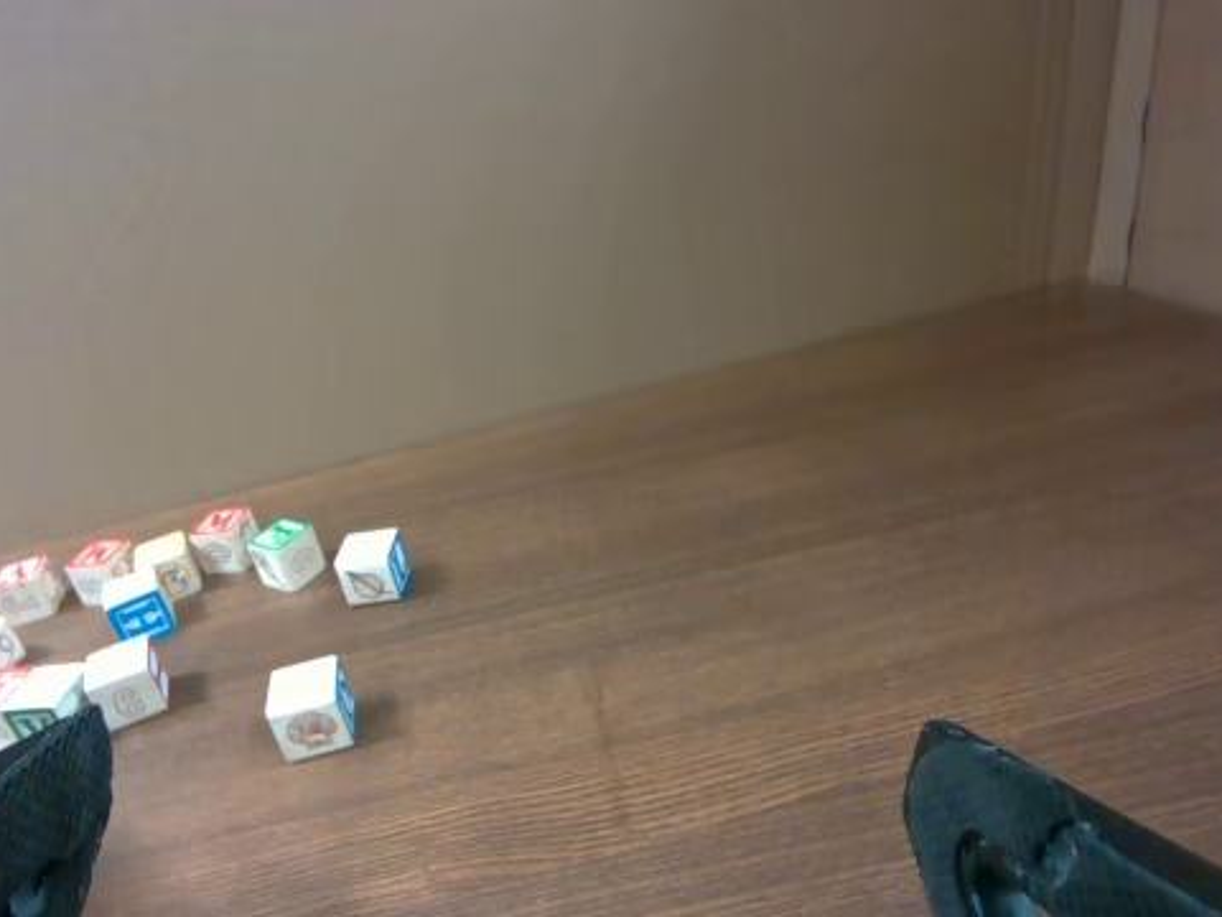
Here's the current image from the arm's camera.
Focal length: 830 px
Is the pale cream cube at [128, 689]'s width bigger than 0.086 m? Nope.
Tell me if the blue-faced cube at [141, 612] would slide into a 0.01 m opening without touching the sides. Nope.
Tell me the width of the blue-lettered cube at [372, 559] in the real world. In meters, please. About 0.038 m.
